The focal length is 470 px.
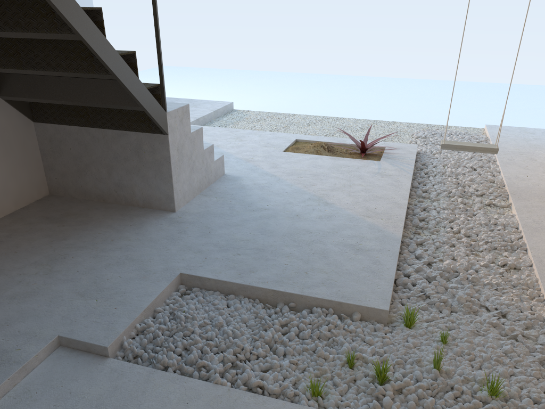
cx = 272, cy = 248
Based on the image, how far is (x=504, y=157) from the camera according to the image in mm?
5060

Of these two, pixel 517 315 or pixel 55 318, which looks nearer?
pixel 55 318

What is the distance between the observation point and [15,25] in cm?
238

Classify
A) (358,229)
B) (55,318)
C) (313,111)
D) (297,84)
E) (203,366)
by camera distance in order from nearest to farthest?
1. (203,366)
2. (55,318)
3. (358,229)
4. (313,111)
5. (297,84)

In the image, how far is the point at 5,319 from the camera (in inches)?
91.5

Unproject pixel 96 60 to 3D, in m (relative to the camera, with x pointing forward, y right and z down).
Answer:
(2.59, -0.97, -1.04)

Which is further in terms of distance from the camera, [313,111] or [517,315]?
[313,111]

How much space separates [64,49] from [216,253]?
4.71 ft

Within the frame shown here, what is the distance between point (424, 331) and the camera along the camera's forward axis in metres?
2.36

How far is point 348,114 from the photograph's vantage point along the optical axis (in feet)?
33.5

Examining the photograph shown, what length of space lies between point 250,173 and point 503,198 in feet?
7.35

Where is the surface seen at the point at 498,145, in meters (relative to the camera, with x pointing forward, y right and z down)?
(5.49, 2.65, -1.21)

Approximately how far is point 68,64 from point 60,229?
1.12 metres

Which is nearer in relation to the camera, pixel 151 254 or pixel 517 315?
pixel 517 315

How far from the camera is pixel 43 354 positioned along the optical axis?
2.14 metres

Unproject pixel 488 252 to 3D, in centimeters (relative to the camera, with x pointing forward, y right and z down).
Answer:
(324, 149, 2)

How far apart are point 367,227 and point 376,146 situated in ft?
7.11

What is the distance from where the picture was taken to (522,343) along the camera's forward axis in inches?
93.2

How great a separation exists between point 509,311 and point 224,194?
2267mm

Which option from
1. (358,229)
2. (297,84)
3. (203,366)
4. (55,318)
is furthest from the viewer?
(297,84)

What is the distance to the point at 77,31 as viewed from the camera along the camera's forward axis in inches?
89.8

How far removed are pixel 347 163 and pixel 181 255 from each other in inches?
91.4

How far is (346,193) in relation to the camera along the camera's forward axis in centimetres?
390
